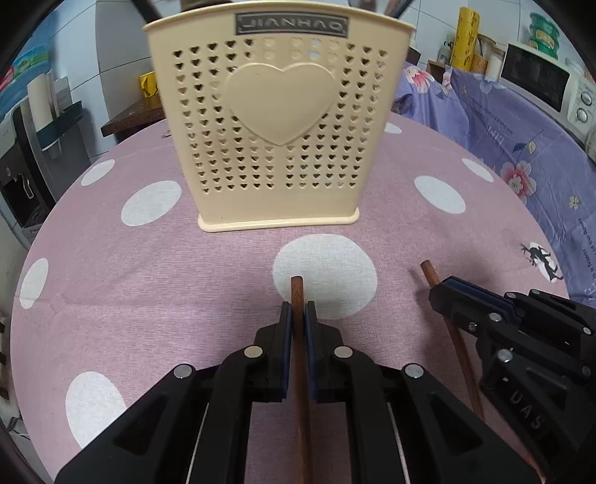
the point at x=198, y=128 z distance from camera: 10.4 cm
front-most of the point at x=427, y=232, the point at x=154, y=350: the point at x=154, y=350
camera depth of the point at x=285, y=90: 9.3 cm
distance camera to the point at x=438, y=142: 33.8 cm
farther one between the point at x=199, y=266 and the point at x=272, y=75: the point at x=199, y=266
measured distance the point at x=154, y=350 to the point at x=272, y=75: 16.5 cm
